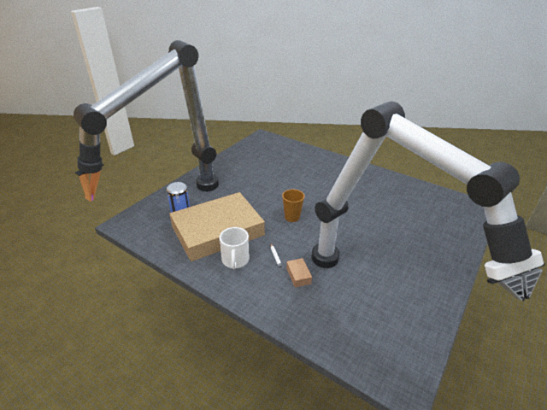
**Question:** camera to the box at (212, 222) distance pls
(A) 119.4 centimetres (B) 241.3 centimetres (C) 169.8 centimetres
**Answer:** A

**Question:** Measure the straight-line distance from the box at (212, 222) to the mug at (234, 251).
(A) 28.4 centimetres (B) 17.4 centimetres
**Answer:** B

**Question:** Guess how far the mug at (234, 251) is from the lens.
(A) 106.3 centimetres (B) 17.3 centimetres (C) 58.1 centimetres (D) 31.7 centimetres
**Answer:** A

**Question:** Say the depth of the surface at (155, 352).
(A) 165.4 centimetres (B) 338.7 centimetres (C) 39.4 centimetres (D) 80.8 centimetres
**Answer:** A

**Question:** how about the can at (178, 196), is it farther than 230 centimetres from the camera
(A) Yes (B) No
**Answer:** B

